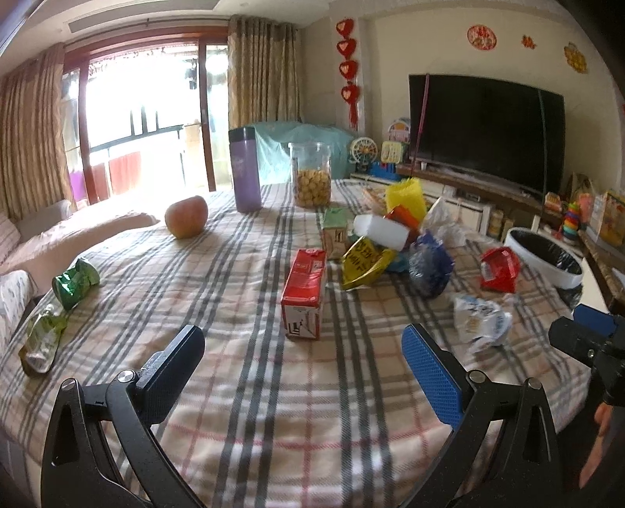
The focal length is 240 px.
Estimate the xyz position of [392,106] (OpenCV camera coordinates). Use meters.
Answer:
(0.816, -1.335, 1.730)

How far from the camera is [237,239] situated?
39.5 cm

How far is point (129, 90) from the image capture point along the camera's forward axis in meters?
2.172

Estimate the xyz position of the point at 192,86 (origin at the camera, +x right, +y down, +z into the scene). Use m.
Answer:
(-1.596, -2.523, 2.634)

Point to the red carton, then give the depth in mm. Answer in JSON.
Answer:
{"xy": [304, 291], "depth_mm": 202}

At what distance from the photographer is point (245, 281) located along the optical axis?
0.938ft

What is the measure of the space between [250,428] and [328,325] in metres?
0.123

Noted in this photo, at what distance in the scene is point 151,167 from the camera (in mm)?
2996

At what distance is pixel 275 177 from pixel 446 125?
56.87 inches

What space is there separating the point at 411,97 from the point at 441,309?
1.836 metres

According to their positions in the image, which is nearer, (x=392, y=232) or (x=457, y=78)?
(x=392, y=232)

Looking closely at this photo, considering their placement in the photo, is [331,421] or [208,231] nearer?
[331,421]

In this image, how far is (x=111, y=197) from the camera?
8.788ft

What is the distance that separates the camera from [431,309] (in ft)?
0.758

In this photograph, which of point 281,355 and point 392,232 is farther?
point 392,232

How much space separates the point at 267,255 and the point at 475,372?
11.42 inches

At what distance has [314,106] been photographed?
2.455m

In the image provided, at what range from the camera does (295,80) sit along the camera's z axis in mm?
2336
